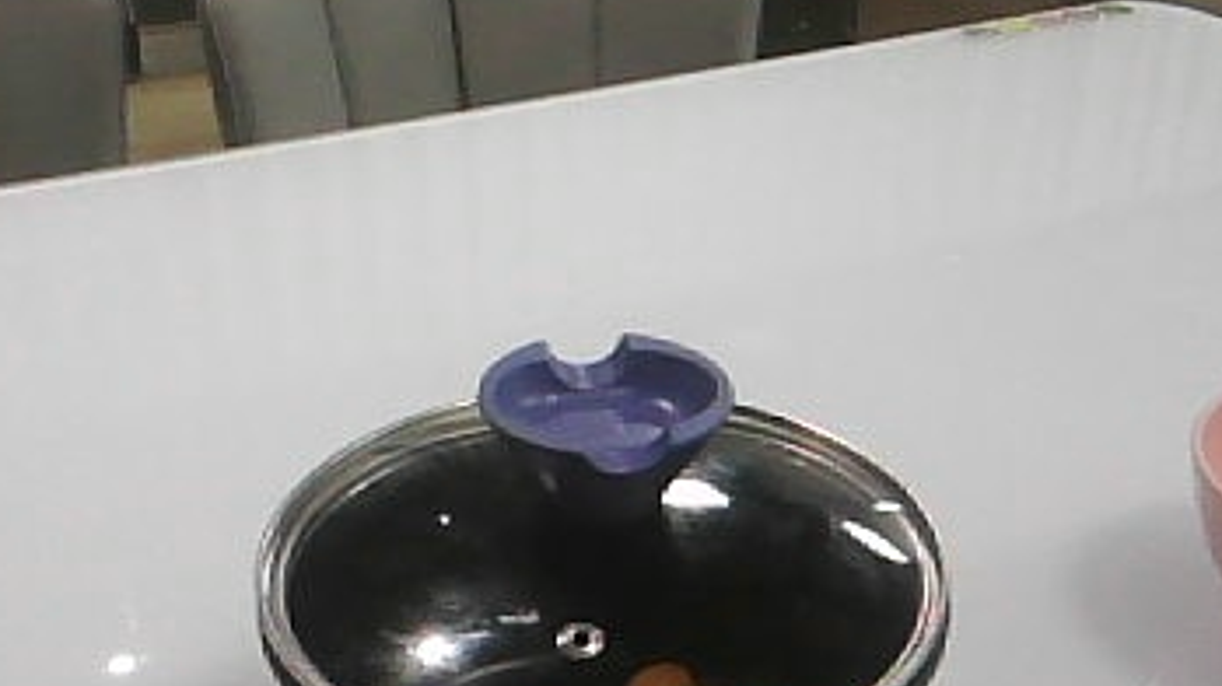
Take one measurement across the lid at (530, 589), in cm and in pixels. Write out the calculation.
Actual span: about 16.7 cm
Endpoints: (260, 589), (943, 589)
Span in pixels = 943 - 260 = 683 px
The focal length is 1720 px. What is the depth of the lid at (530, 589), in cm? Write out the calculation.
Depth = focal length * actual span / span in pixels = 1720 * 16.7 / 683 = 42.1 cm
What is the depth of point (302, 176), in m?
0.913
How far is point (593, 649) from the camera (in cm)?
39.5
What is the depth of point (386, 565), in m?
0.440
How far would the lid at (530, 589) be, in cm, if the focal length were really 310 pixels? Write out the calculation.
Depth = focal length * actual span / span in pixels = 310 * 16.7 / 683 = 7.6 cm
